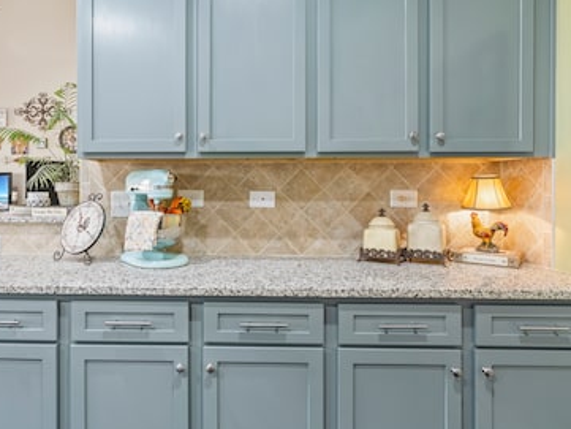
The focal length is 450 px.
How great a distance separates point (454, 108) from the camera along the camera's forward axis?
1989 mm

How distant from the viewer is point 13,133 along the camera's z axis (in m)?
3.70

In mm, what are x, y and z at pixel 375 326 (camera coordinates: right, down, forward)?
(300, 391, 1719)

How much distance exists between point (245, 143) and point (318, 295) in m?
0.68

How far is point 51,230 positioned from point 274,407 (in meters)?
1.34

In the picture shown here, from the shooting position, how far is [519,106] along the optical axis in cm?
203

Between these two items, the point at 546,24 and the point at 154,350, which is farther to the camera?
the point at 546,24

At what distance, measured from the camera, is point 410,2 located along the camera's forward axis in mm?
1918

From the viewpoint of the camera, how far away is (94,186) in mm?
2124

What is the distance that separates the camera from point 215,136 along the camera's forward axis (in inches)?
73.6

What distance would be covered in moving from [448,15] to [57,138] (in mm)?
5484

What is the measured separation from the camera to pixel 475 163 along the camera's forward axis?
7.84 feet

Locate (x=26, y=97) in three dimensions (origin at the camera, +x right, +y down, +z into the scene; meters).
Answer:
(-3.75, -1.69, 5.82)

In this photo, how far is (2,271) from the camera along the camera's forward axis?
1.71 meters

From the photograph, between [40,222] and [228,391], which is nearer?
[228,391]

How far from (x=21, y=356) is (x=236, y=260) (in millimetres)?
1005

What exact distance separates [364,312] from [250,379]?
472 mm

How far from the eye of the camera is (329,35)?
1.89m

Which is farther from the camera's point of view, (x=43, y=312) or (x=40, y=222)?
(x=40, y=222)

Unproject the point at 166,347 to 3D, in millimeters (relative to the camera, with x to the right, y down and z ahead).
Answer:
(-438, 478, 1616)

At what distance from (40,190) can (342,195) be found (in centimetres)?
484
